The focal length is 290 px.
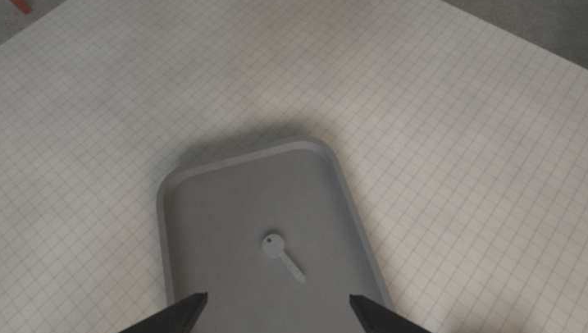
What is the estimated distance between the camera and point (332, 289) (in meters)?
0.25

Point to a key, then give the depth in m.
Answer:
[278, 251], 0.255 m

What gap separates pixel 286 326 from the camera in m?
0.23

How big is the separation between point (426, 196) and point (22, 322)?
375 mm

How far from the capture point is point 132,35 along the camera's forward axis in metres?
0.36

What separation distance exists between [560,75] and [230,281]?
408mm

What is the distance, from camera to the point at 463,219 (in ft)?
0.91

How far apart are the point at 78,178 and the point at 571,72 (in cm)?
53.6

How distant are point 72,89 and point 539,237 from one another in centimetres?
50.0

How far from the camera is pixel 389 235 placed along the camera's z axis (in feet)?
0.88

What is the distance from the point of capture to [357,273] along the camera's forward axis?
253mm

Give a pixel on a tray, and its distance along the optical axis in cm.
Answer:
(256, 285), 24.6 cm

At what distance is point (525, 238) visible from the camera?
27.1cm

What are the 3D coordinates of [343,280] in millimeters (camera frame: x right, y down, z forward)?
(41, 97, 250)

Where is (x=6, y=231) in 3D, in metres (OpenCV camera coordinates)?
(-0.277, 0.063, 0.262)

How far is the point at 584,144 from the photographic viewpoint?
30.9cm
